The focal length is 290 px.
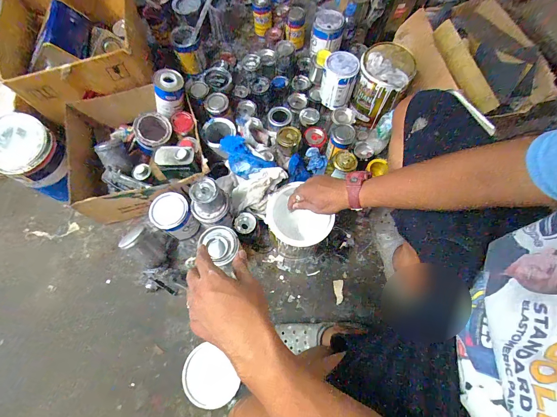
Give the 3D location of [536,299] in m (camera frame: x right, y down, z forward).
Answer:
(0.270, 0.096, 0.298)

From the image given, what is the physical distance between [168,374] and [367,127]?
3.220 ft

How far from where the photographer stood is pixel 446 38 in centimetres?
96.4

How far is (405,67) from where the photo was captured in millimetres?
826

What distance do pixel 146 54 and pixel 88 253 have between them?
713mm

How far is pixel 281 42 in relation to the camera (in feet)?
3.118

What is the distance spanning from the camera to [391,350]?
0.438 meters

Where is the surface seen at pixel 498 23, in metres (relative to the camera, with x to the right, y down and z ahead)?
(0.731, -0.617, 0.949)

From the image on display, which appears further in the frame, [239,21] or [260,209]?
[239,21]

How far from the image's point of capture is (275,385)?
0.951 feet

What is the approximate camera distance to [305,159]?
0.892 m

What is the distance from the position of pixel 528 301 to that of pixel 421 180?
0.220m

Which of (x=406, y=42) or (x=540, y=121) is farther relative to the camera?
(x=406, y=42)

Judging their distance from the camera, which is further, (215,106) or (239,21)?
(239,21)

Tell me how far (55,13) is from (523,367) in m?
1.276

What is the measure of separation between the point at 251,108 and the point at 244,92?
0.058 metres

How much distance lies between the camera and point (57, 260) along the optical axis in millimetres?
869

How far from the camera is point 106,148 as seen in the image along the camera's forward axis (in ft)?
2.766

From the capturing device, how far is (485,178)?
394mm

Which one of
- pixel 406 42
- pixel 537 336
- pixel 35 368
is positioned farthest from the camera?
pixel 406 42

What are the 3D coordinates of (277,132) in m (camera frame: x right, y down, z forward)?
(-0.004, -0.235, 0.876)

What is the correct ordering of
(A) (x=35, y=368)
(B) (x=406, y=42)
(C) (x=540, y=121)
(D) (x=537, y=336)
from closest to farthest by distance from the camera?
1. (D) (x=537, y=336)
2. (A) (x=35, y=368)
3. (C) (x=540, y=121)
4. (B) (x=406, y=42)

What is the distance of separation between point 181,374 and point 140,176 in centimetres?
55.5
